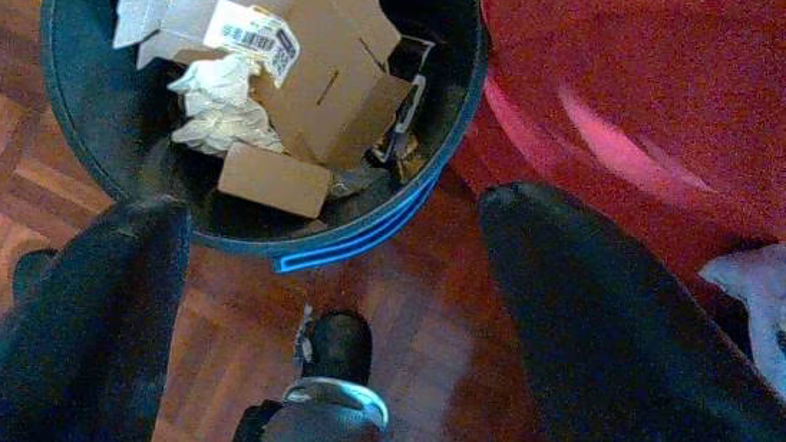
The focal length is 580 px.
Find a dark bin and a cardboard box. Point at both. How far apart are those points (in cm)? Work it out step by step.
Dark bin: pixel (108, 106), depth ≈ 43.9 cm
Cardboard box: pixel (267, 178), depth ≈ 44.5 cm
Difference in the image plane ≈ 13.1 cm
Depth difference = 44.5 − 43.9 = 0.6 cm
Straight-line distance = √(difference in the image plane² + depth difference²) = √(13.1² + 0.6²) = 13.1 cm
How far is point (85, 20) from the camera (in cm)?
41.7
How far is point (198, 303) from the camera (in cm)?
65.7
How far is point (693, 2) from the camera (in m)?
0.163
